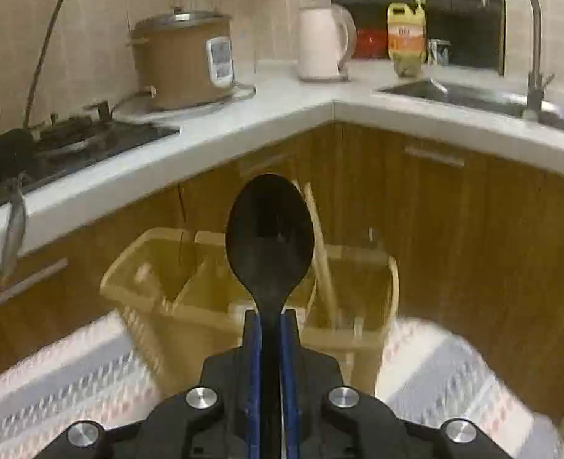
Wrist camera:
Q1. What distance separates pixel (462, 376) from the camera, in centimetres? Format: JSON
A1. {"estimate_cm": 30.5}

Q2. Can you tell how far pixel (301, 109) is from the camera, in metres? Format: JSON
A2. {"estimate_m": 0.783}

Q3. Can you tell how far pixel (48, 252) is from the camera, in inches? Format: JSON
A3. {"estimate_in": 18.5}

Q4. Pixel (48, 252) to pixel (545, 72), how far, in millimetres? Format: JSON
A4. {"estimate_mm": 1389}

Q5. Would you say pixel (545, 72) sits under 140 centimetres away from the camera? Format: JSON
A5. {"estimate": true}

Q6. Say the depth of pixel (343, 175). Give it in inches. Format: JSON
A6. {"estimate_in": 38.1}

